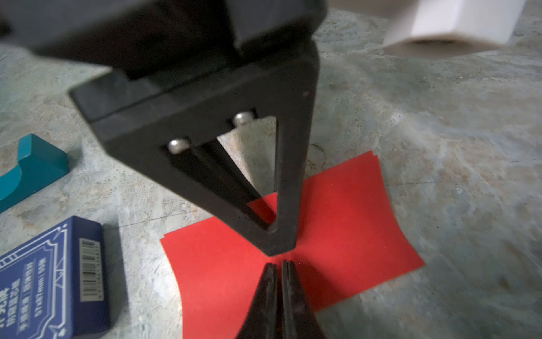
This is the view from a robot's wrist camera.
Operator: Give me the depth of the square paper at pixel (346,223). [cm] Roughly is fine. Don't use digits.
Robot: ten centimetres
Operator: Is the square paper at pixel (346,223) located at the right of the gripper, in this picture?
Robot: yes
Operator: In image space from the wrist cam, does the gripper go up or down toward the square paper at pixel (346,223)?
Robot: up
